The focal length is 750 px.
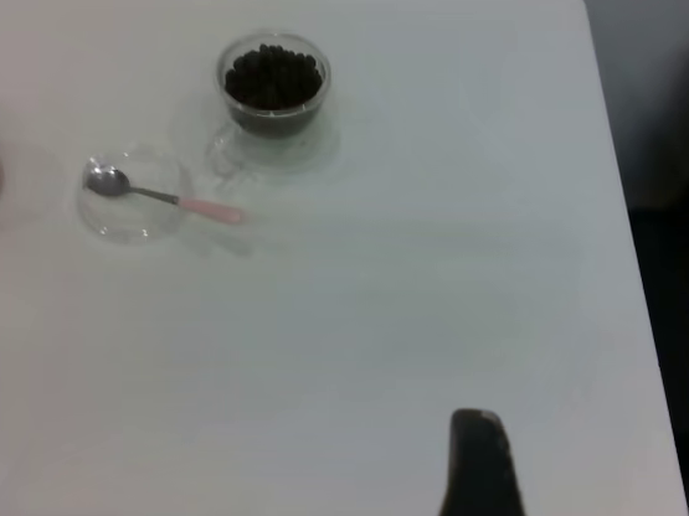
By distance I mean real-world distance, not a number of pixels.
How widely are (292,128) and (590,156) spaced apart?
25.5cm

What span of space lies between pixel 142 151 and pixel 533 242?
32.4 cm

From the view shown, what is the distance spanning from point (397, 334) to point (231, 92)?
21.9 centimetres

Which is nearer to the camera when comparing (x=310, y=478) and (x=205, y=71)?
(x=310, y=478)

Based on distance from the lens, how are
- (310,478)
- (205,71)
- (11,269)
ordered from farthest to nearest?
1. (205,71)
2. (11,269)
3. (310,478)

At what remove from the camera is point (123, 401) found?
20.25 inches

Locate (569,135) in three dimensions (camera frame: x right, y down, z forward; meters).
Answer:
(0.194, -0.106, 0.652)

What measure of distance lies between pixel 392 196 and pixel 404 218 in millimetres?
23

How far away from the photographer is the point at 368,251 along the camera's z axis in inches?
22.97

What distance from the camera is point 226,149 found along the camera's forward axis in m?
0.627

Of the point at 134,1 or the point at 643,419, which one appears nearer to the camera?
the point at 643,419

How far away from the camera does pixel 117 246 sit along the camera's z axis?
57.5 cm

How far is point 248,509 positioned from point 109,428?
0.108 m

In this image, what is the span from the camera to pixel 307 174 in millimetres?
618

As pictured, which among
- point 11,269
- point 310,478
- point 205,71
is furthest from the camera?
point 205,71

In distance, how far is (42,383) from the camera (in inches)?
20.40

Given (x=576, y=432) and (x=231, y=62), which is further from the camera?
(x=231, y=62)

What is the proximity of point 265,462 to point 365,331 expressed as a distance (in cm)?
11.7

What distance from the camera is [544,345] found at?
0.550 m

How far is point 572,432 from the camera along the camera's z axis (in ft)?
1.700

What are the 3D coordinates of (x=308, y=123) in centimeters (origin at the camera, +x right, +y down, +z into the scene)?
(-2.8, -10.6, 59.5)

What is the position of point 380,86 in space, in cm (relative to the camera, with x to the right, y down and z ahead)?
(3.2, -15.3, 67.1)

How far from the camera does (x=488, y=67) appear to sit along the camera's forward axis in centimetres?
68.9
